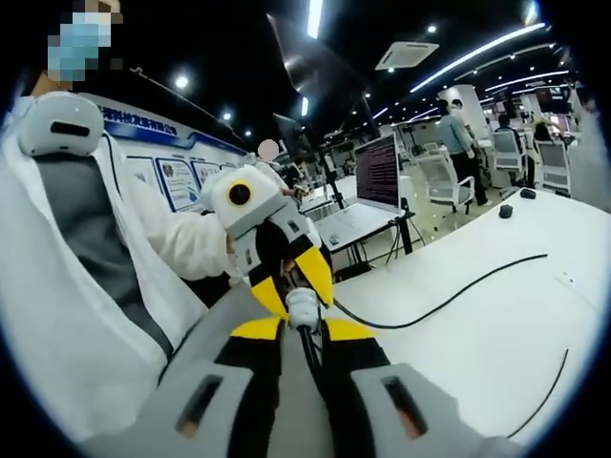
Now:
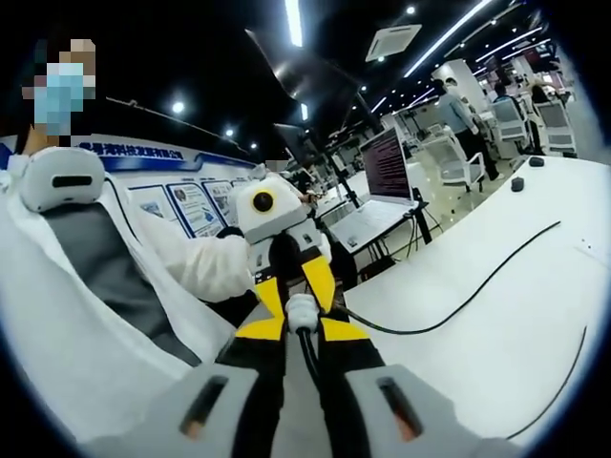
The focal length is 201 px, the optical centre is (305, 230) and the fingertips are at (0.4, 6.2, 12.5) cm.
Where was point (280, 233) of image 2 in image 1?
[262, 222]
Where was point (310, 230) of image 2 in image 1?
[296, 217]
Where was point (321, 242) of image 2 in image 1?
[309, 230]
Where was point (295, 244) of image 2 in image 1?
[282, 233]
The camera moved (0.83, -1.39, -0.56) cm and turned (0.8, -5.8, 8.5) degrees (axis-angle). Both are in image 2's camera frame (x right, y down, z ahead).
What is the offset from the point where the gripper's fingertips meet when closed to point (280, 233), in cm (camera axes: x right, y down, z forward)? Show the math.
In image 1: (262, 222)
Lens distortion: small
Corrected for the turn = (262, 222) rotated by (-0.8, 5.8, -8.5) degrees = (282, 230)
Shift in y = 230 - 233 = -3 px, too small to triangulate
Estimated depth ≈ 24.1 cm
Right of the camera = (x - centre x) · depth / focal length = (280 - 305) · 24.1 / 201 = -3.0 cm
Down from the camera = (y - centre y) · depth / focal length = (233 - 230) · 24.1 / 201 = 0.4 cm
From the fingertips = (right, down, depth) - fingertips = (-3.0, 0.4, 24.1) - (0.4, 6.2, 12.5) = (-3.4, -5.8, 11.6) cm
Between the fingers? no
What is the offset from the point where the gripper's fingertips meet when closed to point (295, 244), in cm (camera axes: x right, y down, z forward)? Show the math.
In image 1: (282, 233)
Lens distortion: small
Corrected for the turn = (282, 233) rotated by (-0.8, 5.8, -8.5) degrees = (303, 238)
Shift in x = 303 - 295 = 8 px, too small to triangulate
Estimated depth ≈ 20.6 cm
Right of the camera = (x - centre x) · depth / focal length = (295 - 305) · 20.6 / 201 = -1.0 cm
Down from the camera = (y - centre y) · depth / focal length = (244 - 230) · 20.6 / 201 = 1.4 cm
From the fingertips = (right, down, depth) - fingertips = (-1.0, 1.4, 20.6) - (0.4, 6.2, 12.5) = (-1.4, -4.8, 8.1) cm
Between the fingers? no
